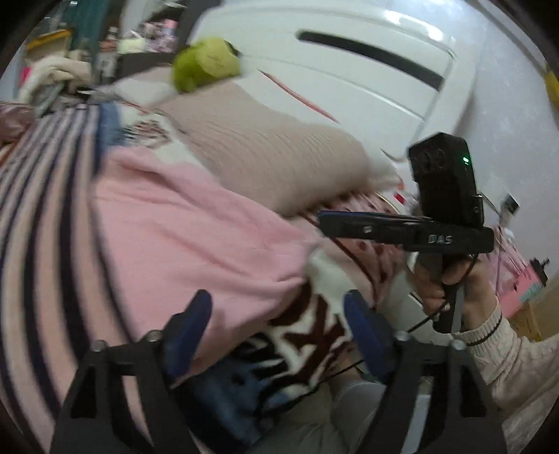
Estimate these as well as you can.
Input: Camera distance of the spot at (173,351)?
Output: I'd estimate 6.8 cm.
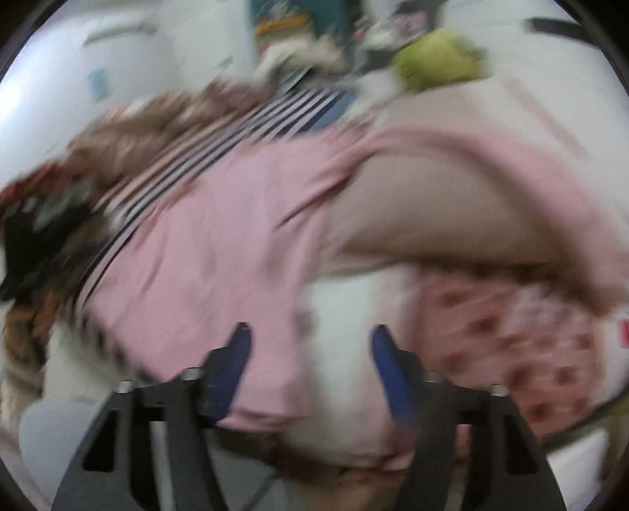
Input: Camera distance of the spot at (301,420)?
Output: I'd estimate 15.8 cm.
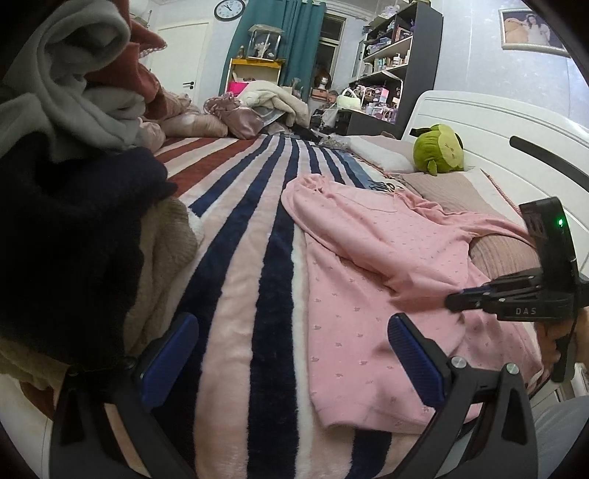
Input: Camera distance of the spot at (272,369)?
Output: I'd estimate 14.6 cm.
